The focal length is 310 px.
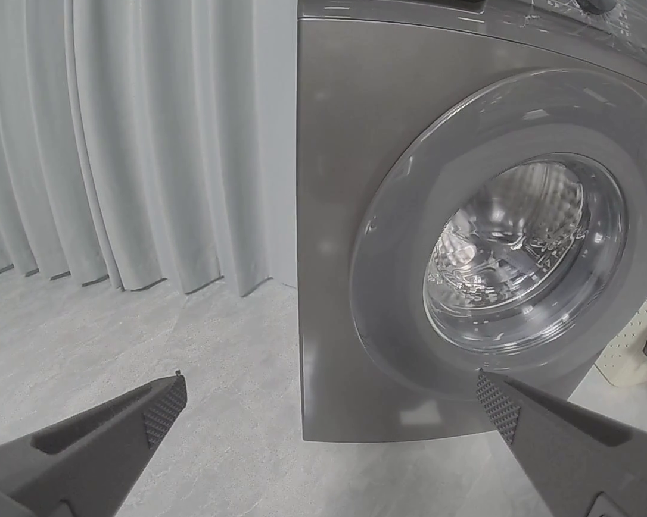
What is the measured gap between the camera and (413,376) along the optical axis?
1.415ft

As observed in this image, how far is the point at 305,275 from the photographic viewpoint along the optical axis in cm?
37.2

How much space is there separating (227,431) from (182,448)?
106 mm

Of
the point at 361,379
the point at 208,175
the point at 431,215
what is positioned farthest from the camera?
the point at 208,175

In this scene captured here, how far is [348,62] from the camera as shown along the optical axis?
0.244 m

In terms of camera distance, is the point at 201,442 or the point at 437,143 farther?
the point at 201,442

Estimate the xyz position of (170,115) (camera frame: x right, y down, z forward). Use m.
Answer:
(-0.415, -0.376, 0.726)

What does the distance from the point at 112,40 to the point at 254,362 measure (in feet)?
3.127

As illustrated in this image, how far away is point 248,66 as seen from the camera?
0.681 metres

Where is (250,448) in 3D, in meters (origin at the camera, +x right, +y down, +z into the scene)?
(-0.151, 0.403, 0.596)

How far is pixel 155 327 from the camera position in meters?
0.870

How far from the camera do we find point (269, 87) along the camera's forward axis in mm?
699

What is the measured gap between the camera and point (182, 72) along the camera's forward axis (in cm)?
69.0

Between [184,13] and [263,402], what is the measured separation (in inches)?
39.11

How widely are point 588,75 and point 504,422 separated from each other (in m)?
0.332

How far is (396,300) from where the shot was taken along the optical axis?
14.06 inches

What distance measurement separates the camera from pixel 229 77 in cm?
66.9

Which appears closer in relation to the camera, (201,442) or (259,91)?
(201,442)

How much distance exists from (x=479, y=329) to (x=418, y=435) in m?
0.290

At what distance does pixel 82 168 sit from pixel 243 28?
60.5 centimetres

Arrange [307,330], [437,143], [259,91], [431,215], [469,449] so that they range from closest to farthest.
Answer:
[437,143]
[431,215]
[307,330]
[469,449]
[259,91]

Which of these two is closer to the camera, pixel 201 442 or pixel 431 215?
pixel 431 215

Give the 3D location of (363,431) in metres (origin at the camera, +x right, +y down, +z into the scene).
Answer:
(0.077, 0.340, 0.571)
